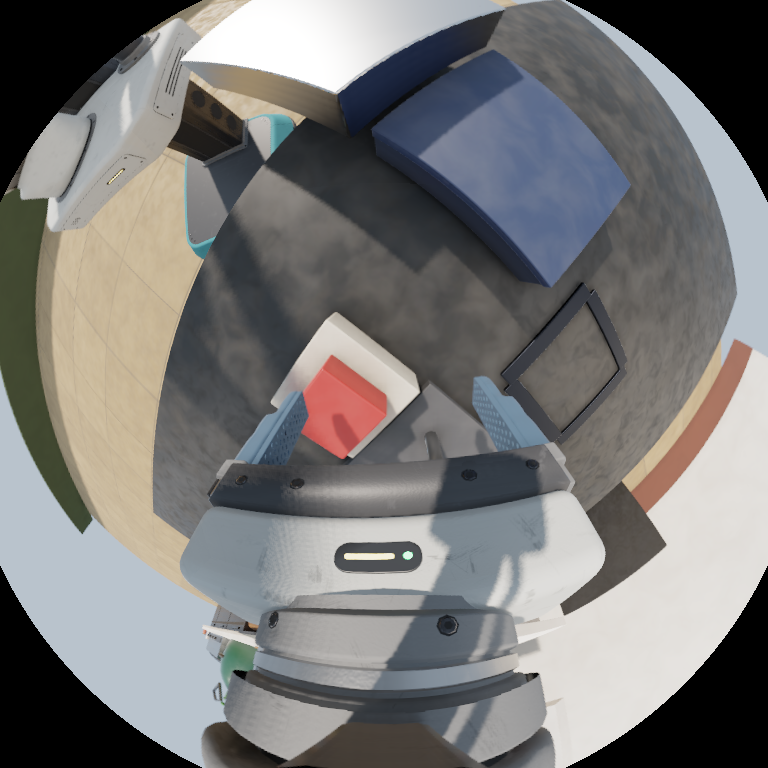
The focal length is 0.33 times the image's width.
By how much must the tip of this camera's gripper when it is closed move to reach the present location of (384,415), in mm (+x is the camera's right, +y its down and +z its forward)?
(-2, 17, 46)

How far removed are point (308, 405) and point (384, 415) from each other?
6.4 cm

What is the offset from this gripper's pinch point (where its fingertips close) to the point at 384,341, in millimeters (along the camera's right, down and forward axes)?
(-2, -53, 103)

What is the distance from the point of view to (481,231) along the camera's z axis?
0.650 ft

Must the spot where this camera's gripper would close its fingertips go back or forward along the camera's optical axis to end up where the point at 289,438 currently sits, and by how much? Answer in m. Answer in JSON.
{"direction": "back", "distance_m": 0.031}

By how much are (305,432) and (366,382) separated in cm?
7.1

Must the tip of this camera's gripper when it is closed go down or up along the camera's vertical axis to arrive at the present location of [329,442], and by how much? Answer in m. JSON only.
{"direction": "down", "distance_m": 0.044}

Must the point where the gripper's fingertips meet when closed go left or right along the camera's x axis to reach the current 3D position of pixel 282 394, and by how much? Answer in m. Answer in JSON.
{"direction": "left", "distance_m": 0.105}

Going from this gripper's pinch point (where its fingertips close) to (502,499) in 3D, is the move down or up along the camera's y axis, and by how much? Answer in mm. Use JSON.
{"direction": "down", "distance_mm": 21}

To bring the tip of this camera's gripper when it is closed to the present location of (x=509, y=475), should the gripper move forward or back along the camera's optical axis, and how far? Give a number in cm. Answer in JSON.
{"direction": "back", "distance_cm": 10.0}

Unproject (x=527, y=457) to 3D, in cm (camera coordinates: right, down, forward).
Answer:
(4.5, 2.3, 6.9)

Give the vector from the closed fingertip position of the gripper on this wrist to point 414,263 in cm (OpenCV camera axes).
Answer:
(2.7, -12.7, 6.8)

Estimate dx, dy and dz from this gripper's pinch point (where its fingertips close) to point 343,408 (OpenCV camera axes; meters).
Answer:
(-0.036, 0.011, 0.044)

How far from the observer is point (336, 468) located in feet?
0.247

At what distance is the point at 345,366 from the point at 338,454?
81 millimetres

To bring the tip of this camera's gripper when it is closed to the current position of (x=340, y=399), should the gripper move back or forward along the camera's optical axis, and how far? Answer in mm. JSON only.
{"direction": "forward", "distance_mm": 40}

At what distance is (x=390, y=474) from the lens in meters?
0.071

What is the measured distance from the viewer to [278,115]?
44.4cm

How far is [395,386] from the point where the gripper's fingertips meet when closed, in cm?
7.6

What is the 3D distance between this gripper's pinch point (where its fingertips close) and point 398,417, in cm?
13.3
